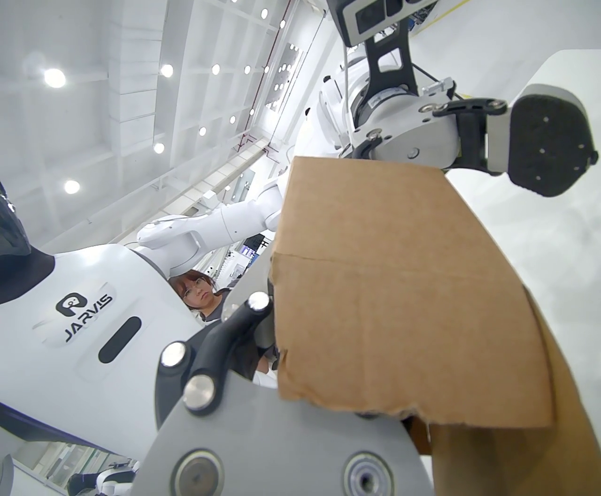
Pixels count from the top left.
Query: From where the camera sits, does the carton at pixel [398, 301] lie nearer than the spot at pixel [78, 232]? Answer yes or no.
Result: Yes
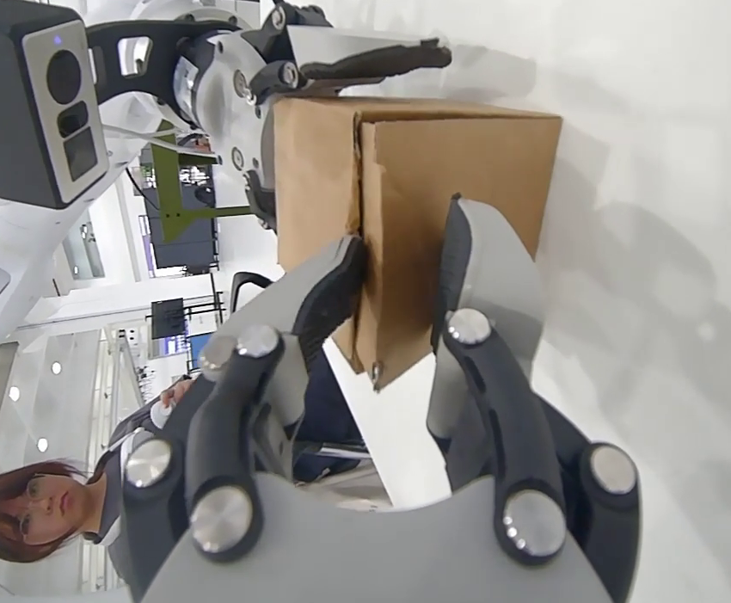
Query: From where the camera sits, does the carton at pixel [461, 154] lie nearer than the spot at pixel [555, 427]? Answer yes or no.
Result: No
